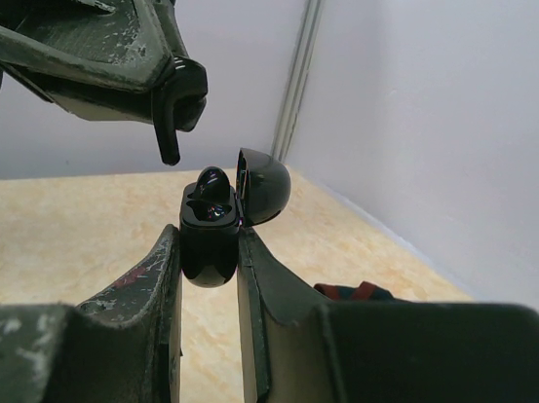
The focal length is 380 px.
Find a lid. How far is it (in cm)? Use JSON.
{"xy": [263, 187], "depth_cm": 12.9}
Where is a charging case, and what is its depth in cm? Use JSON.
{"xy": [210, 262], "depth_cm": 12.7}
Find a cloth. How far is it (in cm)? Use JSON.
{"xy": [354, 291], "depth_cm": 49.6}
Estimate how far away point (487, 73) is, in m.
0.568
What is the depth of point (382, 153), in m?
0.751
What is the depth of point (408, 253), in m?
0.685
